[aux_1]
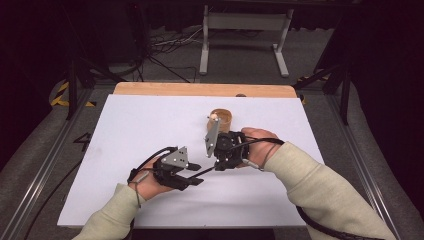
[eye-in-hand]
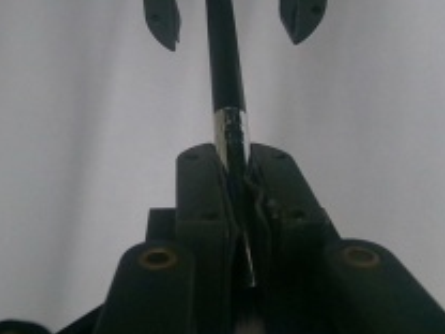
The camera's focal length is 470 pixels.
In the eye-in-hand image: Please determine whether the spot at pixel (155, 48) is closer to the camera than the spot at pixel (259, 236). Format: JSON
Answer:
{"answer": false}
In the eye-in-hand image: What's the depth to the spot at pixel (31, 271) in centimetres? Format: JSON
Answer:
{"answer_cm": 22}
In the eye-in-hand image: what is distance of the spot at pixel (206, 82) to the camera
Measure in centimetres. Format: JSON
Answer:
{"answer_cm": 23}
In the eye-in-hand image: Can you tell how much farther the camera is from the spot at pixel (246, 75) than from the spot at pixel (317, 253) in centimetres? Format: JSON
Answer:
{"answer_cm": 15}
